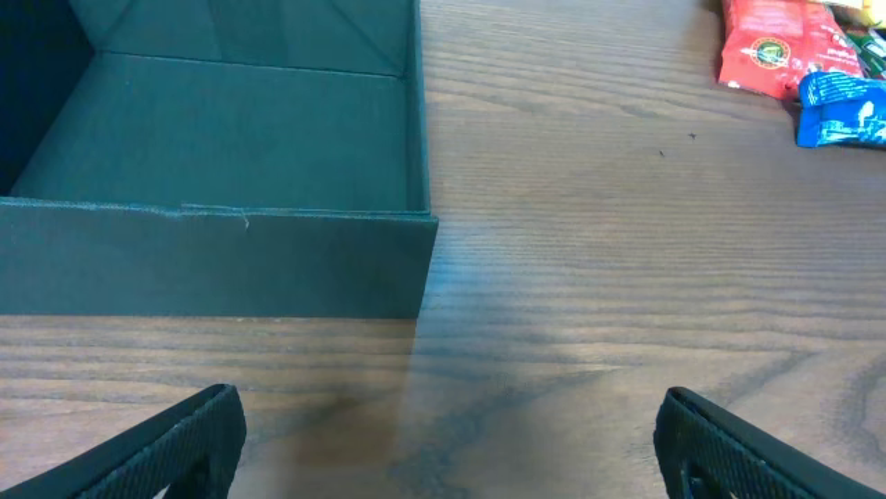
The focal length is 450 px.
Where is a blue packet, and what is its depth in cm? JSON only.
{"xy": [845, 99], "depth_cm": 32.1}
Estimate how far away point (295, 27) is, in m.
0.274
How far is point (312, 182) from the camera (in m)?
0.248
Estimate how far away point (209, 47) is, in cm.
28.1
